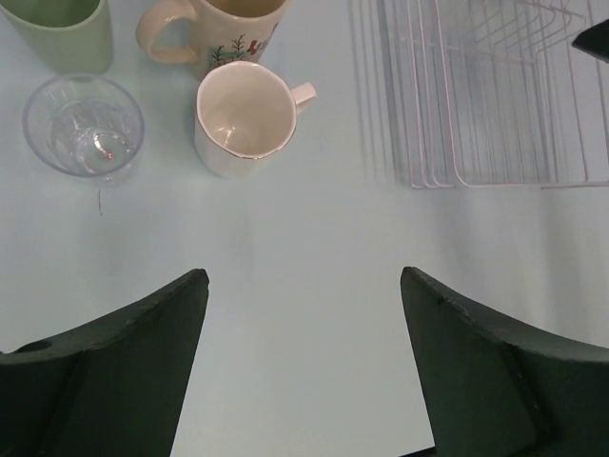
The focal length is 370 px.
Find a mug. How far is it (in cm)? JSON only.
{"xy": [230, 27], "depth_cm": 29.3}
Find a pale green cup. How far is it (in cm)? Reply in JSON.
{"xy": [56, 31], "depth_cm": 27.3}
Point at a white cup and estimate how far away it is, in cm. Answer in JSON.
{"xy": [245, 118], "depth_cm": 39.2}
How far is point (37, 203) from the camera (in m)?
0.345
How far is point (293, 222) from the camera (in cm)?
42.7
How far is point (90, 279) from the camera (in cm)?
35.4
